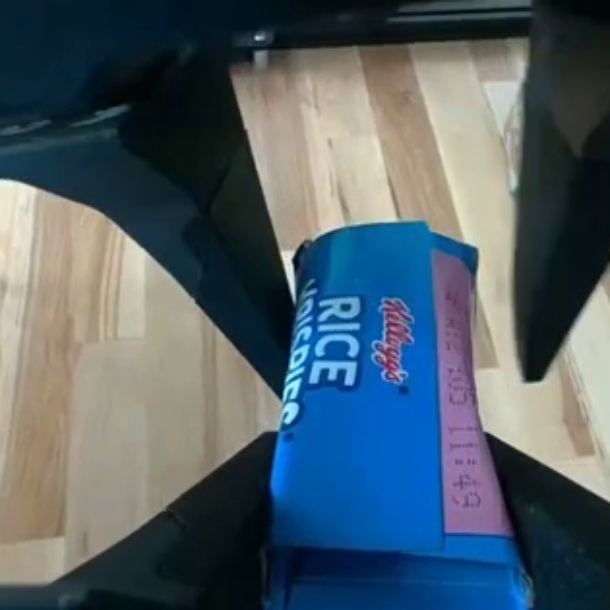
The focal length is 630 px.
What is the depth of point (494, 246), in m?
0.444
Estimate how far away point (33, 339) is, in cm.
39.3
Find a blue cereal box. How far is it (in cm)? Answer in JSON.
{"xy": [396, 583], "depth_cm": 7.7}
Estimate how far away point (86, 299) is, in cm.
40.8
